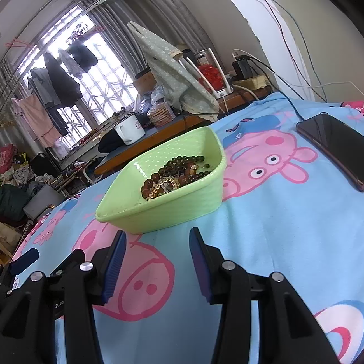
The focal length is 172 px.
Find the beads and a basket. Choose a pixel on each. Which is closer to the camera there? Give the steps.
Beads: pixel (172, 176), depth ≈ 23.9 cm
Basket: pixel (169, 207), depth ≈ 16.4 cm
Comparison: 16.4 < 23.9
Answer: basket
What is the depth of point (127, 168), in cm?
31.1
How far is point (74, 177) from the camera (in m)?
1.749
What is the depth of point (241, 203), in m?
0.163
